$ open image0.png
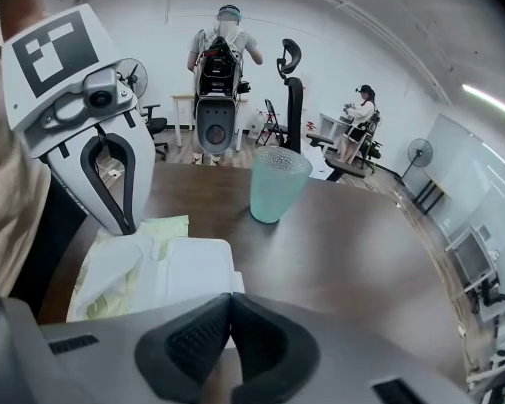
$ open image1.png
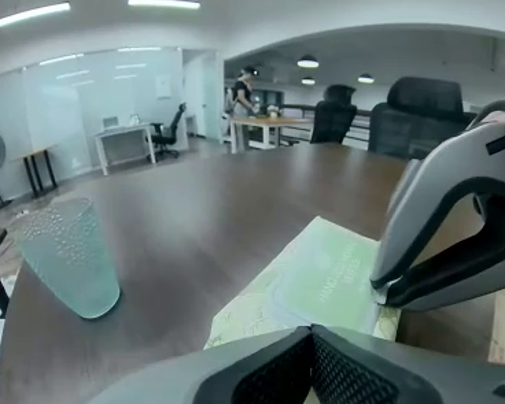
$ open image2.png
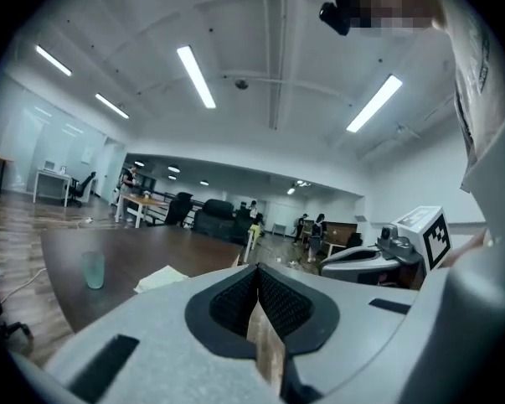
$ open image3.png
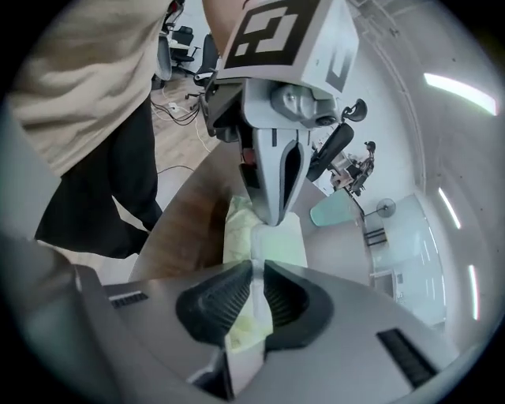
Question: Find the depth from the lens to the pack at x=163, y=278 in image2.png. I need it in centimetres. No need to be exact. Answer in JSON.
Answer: {"result_cm": 36}

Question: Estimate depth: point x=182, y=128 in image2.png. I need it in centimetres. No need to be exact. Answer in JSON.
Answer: {"result_cm": 323}

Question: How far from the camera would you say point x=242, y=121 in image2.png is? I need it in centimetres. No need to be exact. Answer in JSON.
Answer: {"result_cm": 306}

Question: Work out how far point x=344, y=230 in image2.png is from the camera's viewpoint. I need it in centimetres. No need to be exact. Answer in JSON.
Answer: {"result_cm": 347}

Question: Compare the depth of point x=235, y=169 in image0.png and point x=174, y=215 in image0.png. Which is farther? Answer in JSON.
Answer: {"result": "point x=235, y=169 in image0.png"}

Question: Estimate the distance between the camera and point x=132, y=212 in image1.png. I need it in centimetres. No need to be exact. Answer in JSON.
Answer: {"result_cm": 37}

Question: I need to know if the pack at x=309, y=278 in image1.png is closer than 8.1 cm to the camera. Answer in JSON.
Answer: {"result": false}

